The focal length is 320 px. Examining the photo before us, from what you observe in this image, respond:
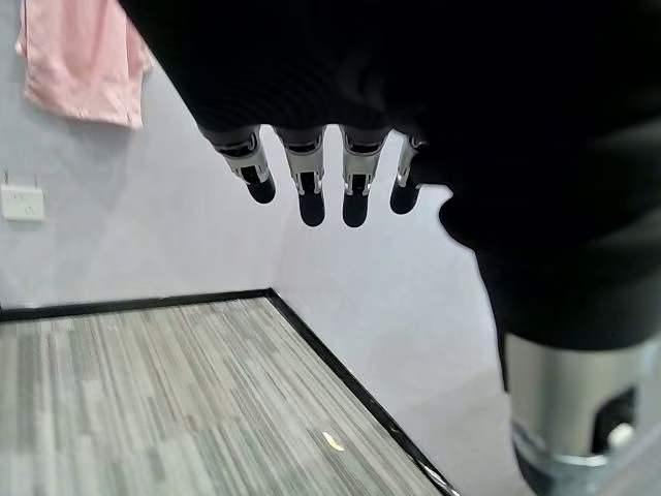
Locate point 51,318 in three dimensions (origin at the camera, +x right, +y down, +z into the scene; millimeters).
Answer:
(-739, 130, 832)

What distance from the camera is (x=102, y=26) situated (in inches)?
27.20

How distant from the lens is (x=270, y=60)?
0.063 meters

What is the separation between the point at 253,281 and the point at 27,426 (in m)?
0.754

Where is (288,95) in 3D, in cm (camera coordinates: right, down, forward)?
(-1.1, -3.7, 7.0)

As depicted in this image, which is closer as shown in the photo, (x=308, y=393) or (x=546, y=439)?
(x=546, y=439)

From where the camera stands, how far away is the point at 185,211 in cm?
97.1

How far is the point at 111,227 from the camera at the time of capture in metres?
0.879

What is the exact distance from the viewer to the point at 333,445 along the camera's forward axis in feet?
2.670

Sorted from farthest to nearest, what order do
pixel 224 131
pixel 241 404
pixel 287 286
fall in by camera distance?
pixel 287 286
pixel 241 404
pixel 224 131

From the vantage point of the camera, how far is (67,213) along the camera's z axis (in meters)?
0.808

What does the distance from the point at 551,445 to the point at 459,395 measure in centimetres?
79.9

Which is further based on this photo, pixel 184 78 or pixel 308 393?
pixel 308 393

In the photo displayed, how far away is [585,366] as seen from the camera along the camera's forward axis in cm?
6.2

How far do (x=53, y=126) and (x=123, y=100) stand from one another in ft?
0.520

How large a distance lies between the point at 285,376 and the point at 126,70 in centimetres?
87.3

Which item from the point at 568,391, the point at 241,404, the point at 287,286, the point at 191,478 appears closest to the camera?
the point at 568,391

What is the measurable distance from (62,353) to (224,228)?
53.4 centimetres

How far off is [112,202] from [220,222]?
29.6 cm

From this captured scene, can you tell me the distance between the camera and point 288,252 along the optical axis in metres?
1.277

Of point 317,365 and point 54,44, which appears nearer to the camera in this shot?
point 54,44

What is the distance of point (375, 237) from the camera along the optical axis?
0.978 meters

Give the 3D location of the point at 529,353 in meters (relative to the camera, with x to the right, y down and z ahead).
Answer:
(0.040, 0.018, 0.068)
